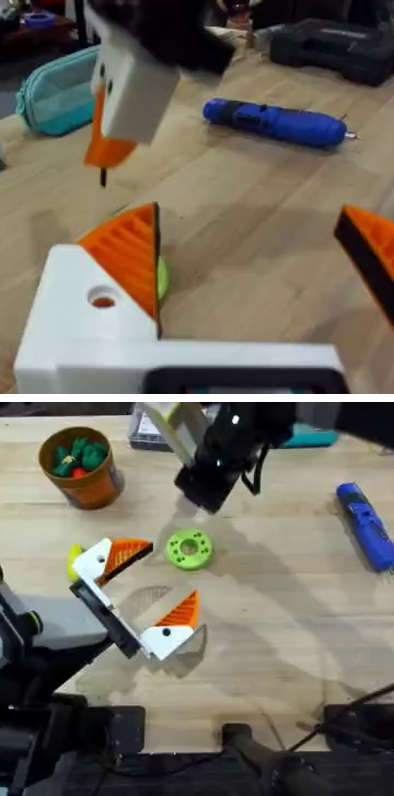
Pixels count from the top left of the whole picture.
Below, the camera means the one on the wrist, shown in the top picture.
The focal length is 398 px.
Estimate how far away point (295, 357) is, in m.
0.087
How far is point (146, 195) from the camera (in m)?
0.489
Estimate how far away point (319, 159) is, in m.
0.549
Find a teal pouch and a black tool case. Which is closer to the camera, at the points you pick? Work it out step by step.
Teal pouch: at (59, 93), depth ≈ 59.8 cm
Black tool case: at (337, 49), depth ≈ 77.0 cm
Depths: 59.8 < 77.0
Closer: teal pouch
